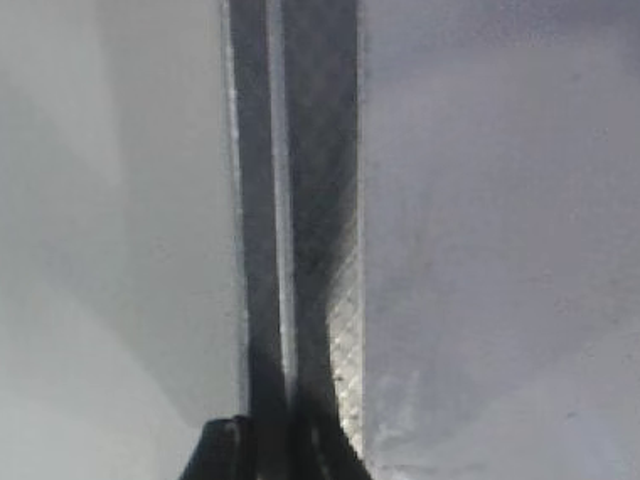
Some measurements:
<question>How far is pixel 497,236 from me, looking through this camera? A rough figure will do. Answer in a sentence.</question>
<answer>From the viewpoint of this photo, pixel 497,236 is 135 mm away.</answer>
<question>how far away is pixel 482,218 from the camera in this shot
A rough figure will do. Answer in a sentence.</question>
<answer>The distance from the camera to pixel 482,218 is 133 mm.</answer>
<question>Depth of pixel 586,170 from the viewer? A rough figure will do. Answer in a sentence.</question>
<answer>The camera depth at pixel 586,170 is 132 mm.</answer>
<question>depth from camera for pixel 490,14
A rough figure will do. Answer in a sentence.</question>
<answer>Judging by eye, pixel 490,14 is 123 mm from the camera.</answer>
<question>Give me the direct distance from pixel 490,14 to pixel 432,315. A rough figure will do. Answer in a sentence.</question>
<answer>Pixel 432,315 lies at a distance from pixel 490,14 of about 48 mm.</answer>
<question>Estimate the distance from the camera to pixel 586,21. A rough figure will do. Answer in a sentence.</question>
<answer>The camera is separated from pixel 586,21 by 125 mm.</answer>
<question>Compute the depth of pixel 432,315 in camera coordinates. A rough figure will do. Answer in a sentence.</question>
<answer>Judging by eye, pixel 432,315 is 139 mm from the camera.</answer>
